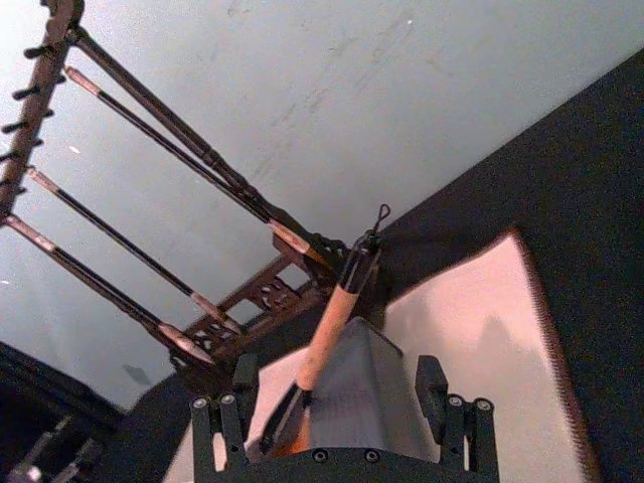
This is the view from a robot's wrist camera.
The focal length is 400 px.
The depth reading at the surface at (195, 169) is 0.30m.
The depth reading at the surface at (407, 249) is 0.41m.
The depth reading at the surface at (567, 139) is 0.33m.
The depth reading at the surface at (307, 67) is 0.41m.
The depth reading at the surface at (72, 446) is 0.95m.
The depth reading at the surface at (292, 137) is 0.46m.
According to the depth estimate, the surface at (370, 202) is 0.49m from the camera.
